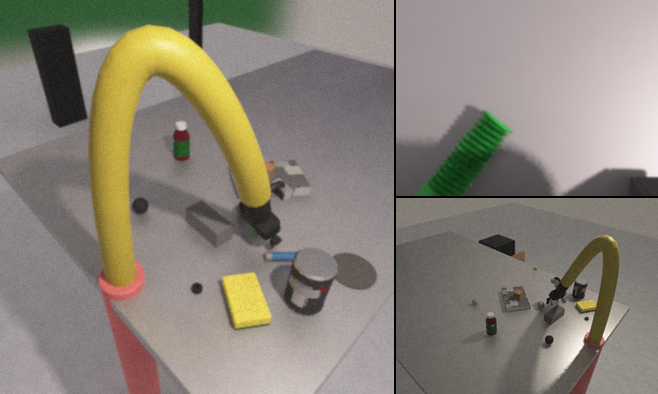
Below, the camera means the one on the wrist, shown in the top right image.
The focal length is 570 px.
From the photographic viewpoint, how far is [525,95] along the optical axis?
0.12 meters

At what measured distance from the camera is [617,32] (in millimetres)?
124

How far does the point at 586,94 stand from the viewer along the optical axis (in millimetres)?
123

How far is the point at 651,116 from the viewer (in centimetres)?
12.3

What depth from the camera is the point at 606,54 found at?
12.4 centimetres

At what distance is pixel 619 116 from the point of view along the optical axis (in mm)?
123

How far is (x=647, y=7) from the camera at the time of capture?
0.408 ft
